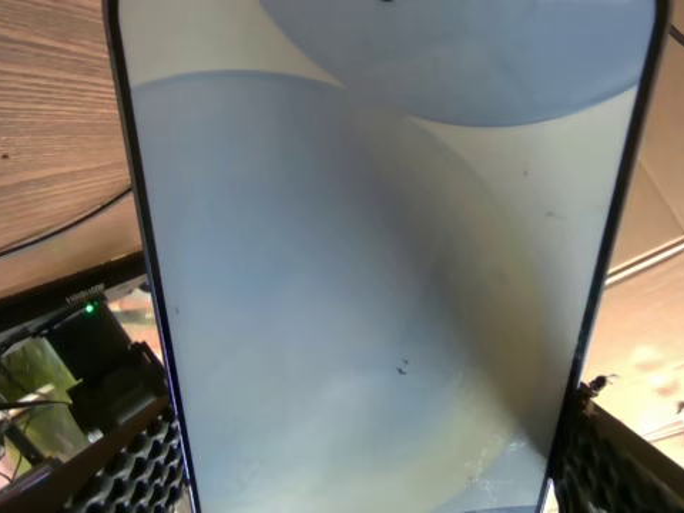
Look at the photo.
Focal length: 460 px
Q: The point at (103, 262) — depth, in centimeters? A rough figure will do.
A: 49
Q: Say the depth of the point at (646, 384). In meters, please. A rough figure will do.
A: 0.82
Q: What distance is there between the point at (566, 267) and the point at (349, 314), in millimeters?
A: 36
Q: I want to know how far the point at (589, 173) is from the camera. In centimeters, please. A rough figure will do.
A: 7
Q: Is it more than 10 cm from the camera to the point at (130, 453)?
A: No
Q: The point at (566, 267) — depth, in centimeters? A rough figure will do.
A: 7
